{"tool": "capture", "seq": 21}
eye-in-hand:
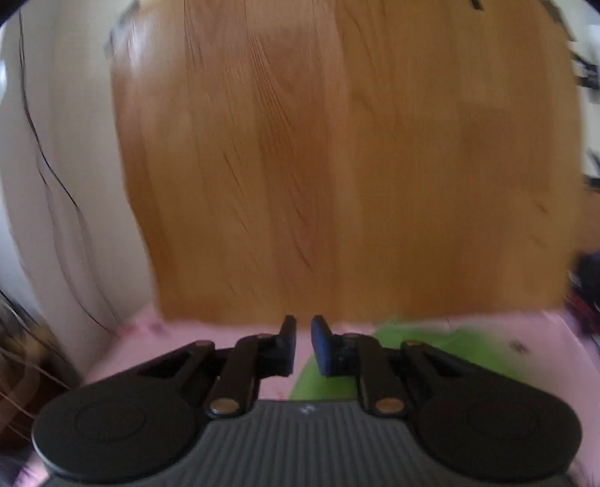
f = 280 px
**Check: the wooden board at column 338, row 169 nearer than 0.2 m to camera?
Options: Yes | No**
No

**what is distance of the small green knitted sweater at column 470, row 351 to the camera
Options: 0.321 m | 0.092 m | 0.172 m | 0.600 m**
0.321 m

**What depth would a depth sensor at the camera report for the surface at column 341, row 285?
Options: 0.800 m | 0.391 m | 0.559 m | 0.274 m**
0.391 m

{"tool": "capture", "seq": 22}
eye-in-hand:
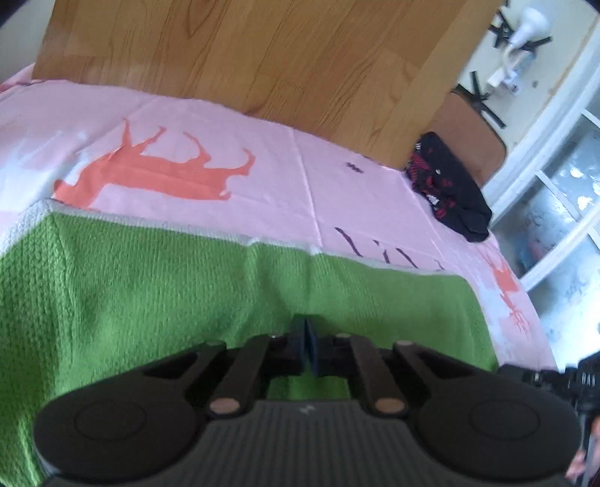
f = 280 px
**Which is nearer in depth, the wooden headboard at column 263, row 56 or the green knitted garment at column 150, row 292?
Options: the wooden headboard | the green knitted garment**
the green knitted garment

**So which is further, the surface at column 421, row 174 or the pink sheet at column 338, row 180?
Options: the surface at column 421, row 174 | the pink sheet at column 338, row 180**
the surface at column 421, row 174

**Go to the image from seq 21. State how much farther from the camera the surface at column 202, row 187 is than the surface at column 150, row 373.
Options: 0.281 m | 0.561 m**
0.281 m

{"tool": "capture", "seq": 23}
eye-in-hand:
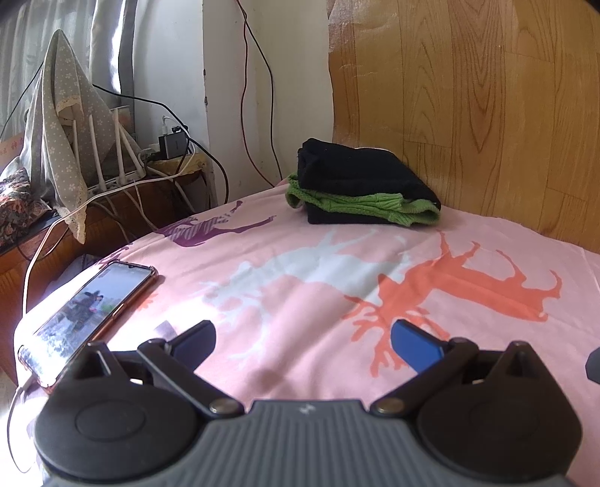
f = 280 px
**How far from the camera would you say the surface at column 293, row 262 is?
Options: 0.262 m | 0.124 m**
0.262 m

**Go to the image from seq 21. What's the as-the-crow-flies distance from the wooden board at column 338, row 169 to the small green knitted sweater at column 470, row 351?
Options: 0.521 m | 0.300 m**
0.300 m

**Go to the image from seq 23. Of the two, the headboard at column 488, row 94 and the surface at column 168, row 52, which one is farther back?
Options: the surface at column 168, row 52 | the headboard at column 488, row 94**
the surface at column 168, row 52

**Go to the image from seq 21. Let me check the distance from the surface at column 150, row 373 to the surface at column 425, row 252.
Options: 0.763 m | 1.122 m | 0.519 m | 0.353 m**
0.353 m

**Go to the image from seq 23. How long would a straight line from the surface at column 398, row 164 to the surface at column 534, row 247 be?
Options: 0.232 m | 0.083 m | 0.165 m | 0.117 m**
0.232 m

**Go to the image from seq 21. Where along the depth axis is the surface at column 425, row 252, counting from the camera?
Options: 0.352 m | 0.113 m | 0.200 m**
0.352 m

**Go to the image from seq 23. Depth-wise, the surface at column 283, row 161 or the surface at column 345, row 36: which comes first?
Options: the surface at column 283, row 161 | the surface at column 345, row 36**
the surface at column 345, row 36

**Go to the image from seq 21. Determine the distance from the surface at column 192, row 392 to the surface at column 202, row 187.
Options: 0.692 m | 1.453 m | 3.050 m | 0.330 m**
0.330 m

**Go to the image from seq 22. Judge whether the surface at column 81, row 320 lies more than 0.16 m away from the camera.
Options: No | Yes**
No

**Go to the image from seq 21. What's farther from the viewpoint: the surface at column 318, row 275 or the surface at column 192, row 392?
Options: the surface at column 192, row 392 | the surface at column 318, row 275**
the surface at column 318, row 275

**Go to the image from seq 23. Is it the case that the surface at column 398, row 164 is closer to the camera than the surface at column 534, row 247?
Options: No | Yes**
No

